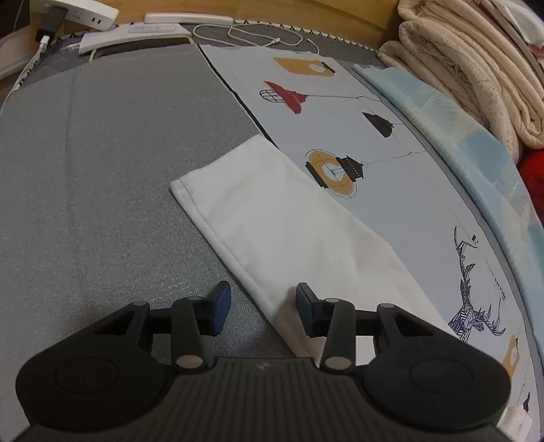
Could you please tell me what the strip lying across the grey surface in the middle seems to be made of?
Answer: White fabric
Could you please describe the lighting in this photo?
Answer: Soft, fairly even indoor light
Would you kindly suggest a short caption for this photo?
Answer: Black gripper above a white cloth strip
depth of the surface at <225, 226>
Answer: Its depth is about 0.183 metres.
